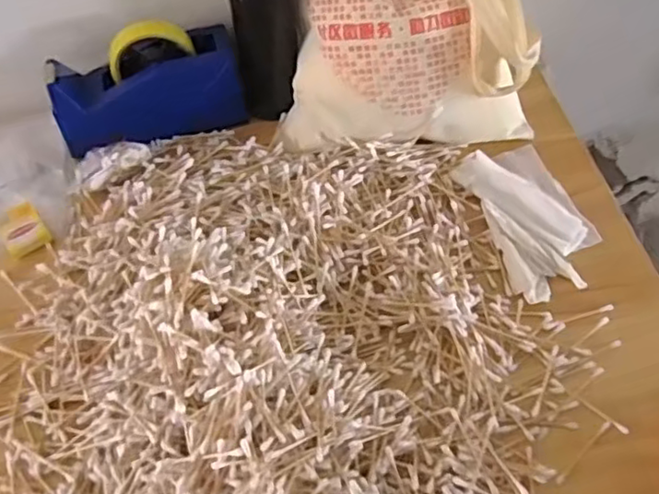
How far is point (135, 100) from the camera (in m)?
0.65
